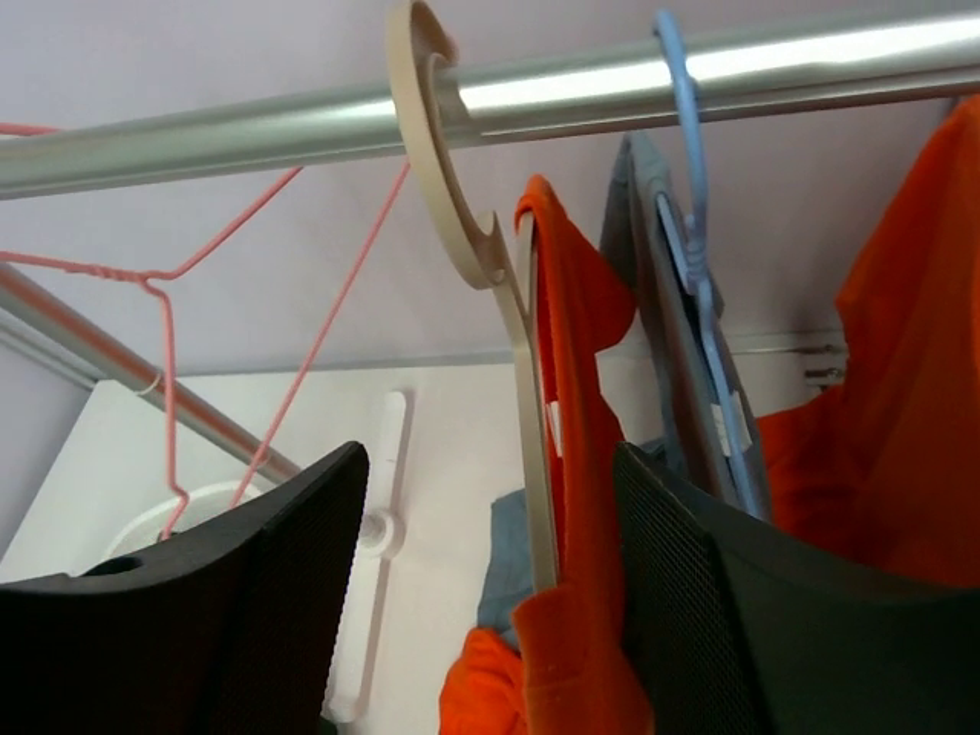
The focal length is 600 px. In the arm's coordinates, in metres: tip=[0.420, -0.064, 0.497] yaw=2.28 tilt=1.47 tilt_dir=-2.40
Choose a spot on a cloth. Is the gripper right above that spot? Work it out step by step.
Cloth: at (904, 307)
Where the gripper would land: (541, 504)
Offset right in the image ≈ 0.210 m
Offset up in the image ≈ 0.189 m
Image right, in the arm's axes = (cos(yaw), sin(yaw)) = (cos(2.28), sin(2.28)) = (-0.651, 0.759)
Image up, in the arm's axes = (-sin(yaw), cos(yaw)) = (-0.759, -0.651)
Move = offset right × image right + offset up × image up = 0.210 × (-0.651, 0.759) + 0.189 × (-0.759, -0.651) = (-0.280, 0.036) m
New position = tip + move = (0.420, -0.064) + (-0.280, 0.036) = (0.140, -0.028) m
Distance to move = √((-0.280)² + 0.036²) = 0.282 m
Lined up (within 0.02 m)? 0.282 ≥ 0.02, so no
